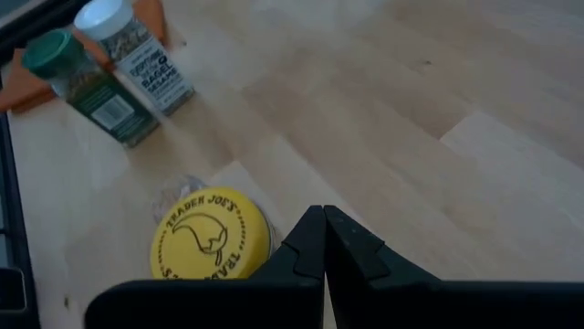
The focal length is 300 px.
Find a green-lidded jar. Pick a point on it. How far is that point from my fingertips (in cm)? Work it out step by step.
Where the fingertips would meet: at (322, 216), depth ~ 10.9 cm
Green-lidded jar: at (57, 59), depth ~ 22.1 cm
Ahead = object depth - fingertip depth = 22.1 - 10.9 = 11.2 cm
Right of the fingertips ~ -18.8 cm
Down from the fingertips ~ -9.9 cm
Straight-line distance = sqrt(ahead**2 + right**2 + down**2) = sqrt(11.2**2 + (-18.8)**2 + (-9.9)**2) = 24.0 cm
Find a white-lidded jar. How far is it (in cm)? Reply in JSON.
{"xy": [106, 21], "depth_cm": 23.5}
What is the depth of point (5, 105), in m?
0.384
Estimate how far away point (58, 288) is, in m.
0.248
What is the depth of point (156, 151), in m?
0.299
